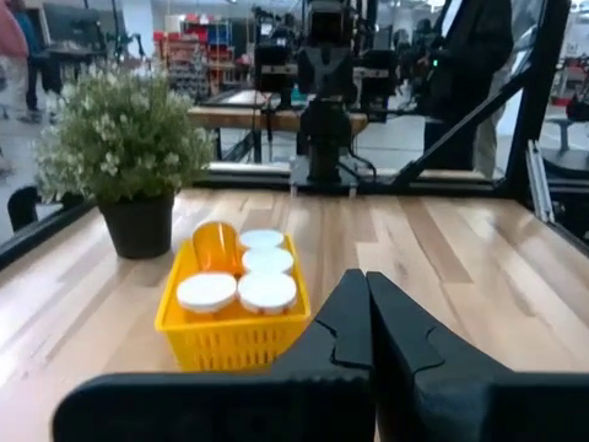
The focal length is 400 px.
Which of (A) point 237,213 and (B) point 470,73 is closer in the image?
(A) point 237,213

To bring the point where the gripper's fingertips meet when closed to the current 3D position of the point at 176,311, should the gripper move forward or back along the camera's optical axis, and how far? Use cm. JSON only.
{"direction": "forward", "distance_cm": 20.8}

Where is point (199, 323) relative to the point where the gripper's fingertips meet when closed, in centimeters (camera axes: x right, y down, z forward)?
(-9.2, 5.7, 19.9)

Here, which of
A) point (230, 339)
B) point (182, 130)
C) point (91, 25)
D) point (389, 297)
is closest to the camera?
point (389, 297)

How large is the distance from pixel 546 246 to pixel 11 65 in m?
5.048

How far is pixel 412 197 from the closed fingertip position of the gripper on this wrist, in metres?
0.648

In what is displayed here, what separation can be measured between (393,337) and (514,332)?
362 millimetres

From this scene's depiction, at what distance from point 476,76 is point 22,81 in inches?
175.54

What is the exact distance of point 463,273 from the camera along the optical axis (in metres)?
0.464

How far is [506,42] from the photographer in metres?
1.448

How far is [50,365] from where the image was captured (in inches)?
13.27

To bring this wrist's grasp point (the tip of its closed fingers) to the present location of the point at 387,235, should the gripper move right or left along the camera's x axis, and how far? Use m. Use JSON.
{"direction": "right", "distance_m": 0.114}

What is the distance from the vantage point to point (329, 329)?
0.070m

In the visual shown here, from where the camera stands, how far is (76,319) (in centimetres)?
39.2

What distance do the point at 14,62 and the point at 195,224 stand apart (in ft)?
15.306

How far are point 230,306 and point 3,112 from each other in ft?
16.710

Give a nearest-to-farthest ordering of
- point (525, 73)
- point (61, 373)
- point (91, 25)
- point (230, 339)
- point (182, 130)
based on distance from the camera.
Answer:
1. point (230, 339)
2. point (61, 373)
3. point (182, 130)
4. point (525, 73)
5. point (91, 25)

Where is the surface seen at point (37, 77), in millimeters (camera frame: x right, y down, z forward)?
(-2572, -1438, 4248)

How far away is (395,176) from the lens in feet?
2.404

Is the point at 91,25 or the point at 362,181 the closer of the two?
the point at 362,181

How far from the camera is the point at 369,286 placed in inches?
3.65

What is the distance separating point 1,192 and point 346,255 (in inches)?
153.98

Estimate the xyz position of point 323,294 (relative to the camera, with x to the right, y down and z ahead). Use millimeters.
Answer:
(32, 79, 429)

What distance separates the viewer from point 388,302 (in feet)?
0.272

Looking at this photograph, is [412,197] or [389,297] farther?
[412,197]

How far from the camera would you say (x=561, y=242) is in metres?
0.542

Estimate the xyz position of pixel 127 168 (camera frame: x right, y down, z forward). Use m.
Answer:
(-0.167, -0.052, 0.416)
